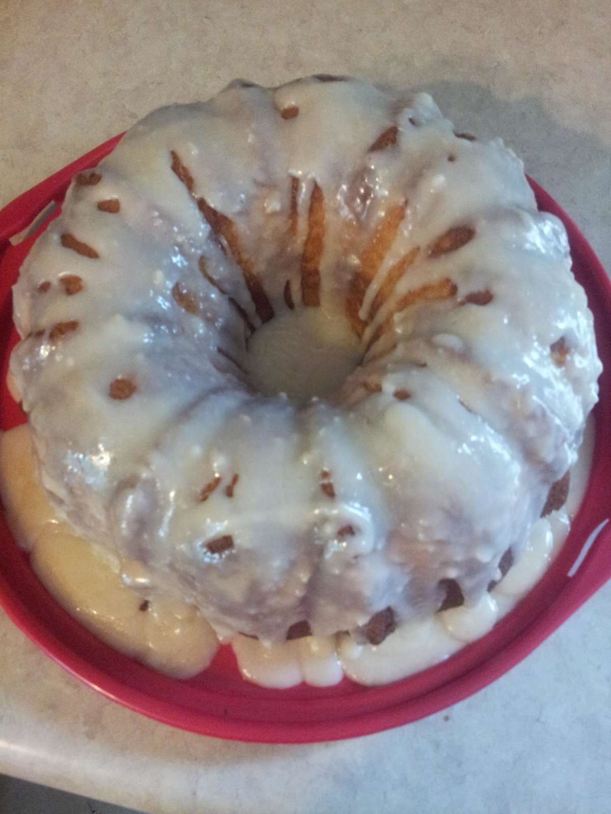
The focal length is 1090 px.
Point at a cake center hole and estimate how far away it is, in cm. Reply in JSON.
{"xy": [302, 354], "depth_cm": 53.3}
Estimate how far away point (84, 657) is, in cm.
48.1
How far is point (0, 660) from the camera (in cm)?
51.0
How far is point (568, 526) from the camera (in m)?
0.510
